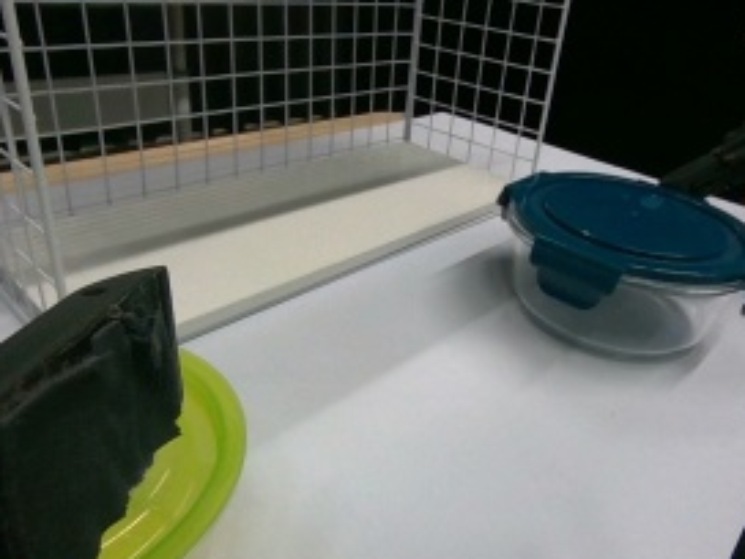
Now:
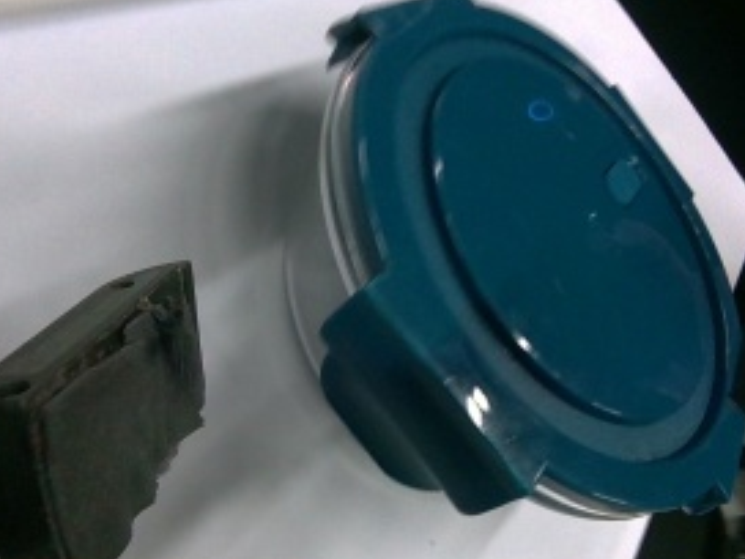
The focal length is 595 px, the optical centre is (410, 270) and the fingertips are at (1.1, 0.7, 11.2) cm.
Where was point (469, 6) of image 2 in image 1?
[549, 175]
